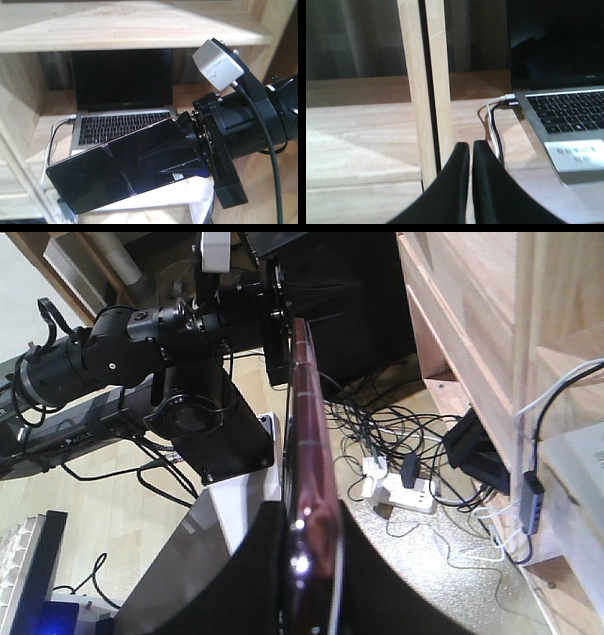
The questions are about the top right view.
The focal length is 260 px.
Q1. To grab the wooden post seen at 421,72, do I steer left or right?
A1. Left

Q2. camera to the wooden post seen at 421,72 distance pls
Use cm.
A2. About 27.8 cm

